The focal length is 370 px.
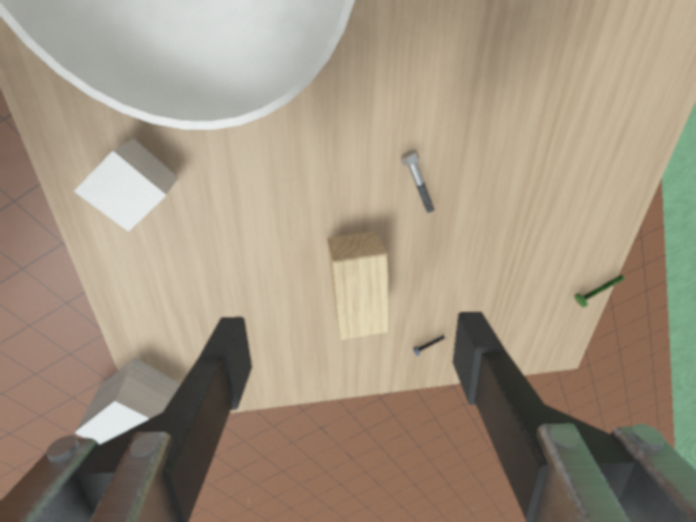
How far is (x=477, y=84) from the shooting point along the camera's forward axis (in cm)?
20.4

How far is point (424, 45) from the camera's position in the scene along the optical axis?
0.190 meters

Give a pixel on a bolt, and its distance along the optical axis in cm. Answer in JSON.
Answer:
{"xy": [418, 178], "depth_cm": 21.7}

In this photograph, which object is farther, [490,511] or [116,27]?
[490,511]

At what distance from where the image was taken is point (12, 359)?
0.795 ft

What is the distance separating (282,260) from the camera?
0.238 metres

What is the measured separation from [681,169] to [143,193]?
1.519 m

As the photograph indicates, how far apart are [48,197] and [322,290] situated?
0.162 metres

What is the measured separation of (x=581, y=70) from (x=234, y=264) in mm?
233

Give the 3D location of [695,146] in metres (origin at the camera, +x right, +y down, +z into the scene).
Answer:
(1.050, -0.347, 1.119)

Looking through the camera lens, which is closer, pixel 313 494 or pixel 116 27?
pixel 116 27

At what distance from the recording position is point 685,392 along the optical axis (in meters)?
1.801

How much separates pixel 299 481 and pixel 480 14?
0.401m

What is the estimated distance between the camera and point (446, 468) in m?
0.395

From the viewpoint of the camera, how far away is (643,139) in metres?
0.238

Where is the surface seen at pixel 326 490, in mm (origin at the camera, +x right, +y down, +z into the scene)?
(-22, 234, 378)

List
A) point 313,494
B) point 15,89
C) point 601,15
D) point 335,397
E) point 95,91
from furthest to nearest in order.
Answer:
point 313,494, point 335,397, point 601,15, point 15,89, point 95,91

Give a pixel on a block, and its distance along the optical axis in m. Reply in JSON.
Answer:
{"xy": [359, 284], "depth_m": 0.218}

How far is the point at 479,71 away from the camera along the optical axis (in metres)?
0.201
